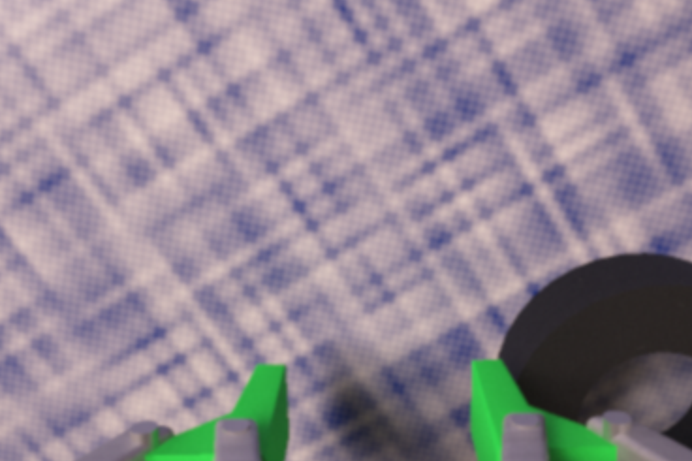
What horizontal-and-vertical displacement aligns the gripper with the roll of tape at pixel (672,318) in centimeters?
5.7 centimetres right, 1.8 centimetres up

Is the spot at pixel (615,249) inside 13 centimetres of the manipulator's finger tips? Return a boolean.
true

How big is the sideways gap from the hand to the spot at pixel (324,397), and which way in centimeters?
1.2 centimetres left

